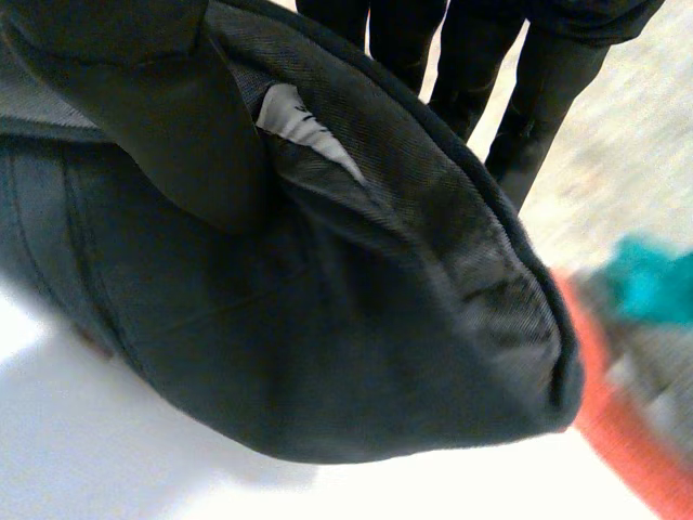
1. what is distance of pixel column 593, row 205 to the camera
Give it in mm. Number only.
623
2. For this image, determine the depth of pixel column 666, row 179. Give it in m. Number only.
0.581
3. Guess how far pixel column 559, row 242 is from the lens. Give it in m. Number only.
0.656
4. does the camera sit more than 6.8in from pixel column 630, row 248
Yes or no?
yes
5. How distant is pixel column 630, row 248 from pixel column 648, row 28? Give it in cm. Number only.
34.3
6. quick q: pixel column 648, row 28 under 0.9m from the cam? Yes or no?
yes
